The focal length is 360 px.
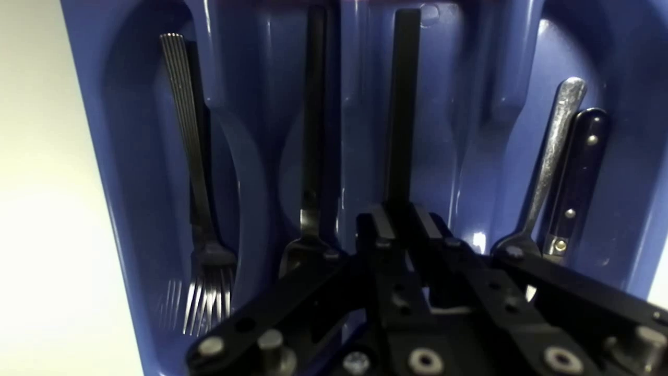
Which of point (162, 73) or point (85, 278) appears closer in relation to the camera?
point (162, 73)

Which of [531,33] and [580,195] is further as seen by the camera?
[580,195]

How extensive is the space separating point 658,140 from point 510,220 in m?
0.08

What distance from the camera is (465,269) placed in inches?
4.32

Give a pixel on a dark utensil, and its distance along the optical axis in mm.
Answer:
(313, 120), 211 mm

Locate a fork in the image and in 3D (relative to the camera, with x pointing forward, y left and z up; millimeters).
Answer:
(194, 156), at (223, 83, 19)

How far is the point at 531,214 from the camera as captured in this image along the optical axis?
0.21m

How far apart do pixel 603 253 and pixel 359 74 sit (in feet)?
0.53

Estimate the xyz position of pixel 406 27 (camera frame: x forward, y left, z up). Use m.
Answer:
(0.151, -0.033, 0.068)

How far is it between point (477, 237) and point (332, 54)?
13.9 centimetres

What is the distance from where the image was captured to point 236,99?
188 millimetres

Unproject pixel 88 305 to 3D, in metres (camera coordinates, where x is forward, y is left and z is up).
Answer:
(0.298, 0.200, -0.098)

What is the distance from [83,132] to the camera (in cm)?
24.5

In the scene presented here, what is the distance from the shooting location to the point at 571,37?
18.4cm

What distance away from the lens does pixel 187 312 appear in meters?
0.26

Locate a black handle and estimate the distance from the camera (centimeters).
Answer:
(405,105), 15.8 centimeters

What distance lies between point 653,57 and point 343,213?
0.546 ft

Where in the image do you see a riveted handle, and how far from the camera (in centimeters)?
(576, 180), 19.9 centimeters

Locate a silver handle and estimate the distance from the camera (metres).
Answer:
[551,151], 0.201 metres

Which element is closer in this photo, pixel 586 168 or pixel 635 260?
pixel 635 260

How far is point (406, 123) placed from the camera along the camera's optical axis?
16.0 centimetres

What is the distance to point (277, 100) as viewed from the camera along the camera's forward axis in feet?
0.71
